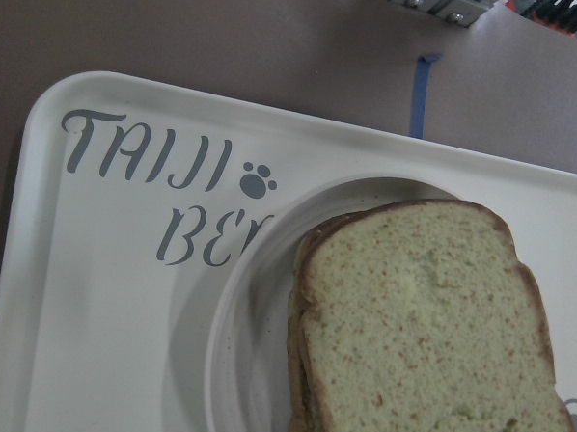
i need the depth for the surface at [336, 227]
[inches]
Its depth is about 7.6 inches.
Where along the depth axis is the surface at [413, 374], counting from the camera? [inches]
7.5 inches or so.
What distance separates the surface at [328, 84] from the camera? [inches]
About 10.4 inches from the camera.
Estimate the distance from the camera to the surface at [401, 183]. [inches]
Estimated at 9.9 inches.
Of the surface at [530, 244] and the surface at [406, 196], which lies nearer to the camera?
The surface at [406, 196], by the look of it.
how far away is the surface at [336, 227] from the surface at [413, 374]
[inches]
roughly 2.8 inches
